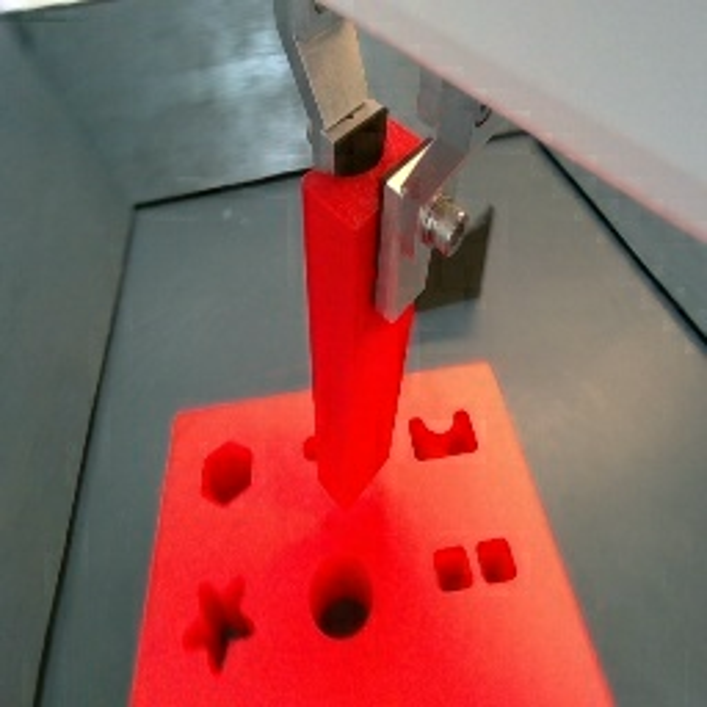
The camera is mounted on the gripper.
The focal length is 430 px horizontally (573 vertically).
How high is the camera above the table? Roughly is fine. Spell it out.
twenty-eight centimetres
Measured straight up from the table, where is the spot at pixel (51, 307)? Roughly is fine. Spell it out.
five centimetres
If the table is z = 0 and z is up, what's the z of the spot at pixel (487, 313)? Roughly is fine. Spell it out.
zero centimetres
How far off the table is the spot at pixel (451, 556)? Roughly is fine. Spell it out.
four centimetres
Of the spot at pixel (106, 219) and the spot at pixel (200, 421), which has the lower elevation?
the spot at pixel (106, 219)
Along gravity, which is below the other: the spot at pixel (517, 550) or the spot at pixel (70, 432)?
the spot at pixel (70, 432)
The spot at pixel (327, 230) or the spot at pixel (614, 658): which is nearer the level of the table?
the spot at pixel (614, 658)
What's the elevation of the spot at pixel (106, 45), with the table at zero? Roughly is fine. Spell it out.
twelve centimetres
